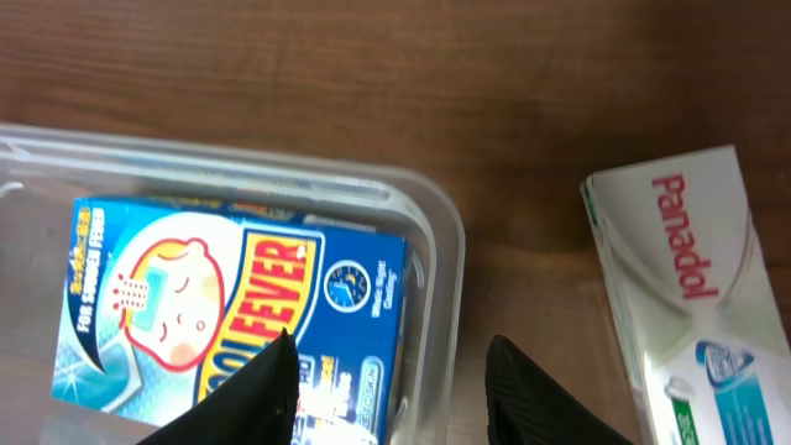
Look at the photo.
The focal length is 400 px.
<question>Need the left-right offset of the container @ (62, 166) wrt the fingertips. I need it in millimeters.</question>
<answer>left: 204 mm</answer>
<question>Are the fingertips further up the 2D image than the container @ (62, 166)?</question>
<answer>no</answer>
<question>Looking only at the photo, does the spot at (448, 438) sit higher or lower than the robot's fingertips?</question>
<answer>lower</answer>
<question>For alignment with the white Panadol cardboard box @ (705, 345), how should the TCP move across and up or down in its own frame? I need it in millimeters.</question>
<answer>right: 116 mm; down: 32 mm</answer>
